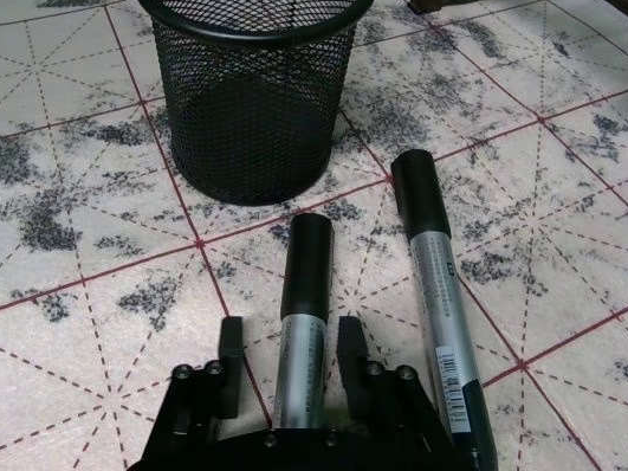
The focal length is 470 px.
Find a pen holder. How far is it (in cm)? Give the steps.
Position in the image: (253, 81)
Opposite edges: (162, 78), (355, 33)
Span in the image = √((355 − 162)² + (78 − 33)²) = 198 px
Actual span ≈ 7.5 cm
Distance from the camera = focal length × actual span ÷ span in the image = 470 × 7.5 ÷ 198 = 17.8 cm
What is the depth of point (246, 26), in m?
0.23
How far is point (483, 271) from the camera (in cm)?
20.5
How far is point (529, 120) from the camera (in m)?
0.26
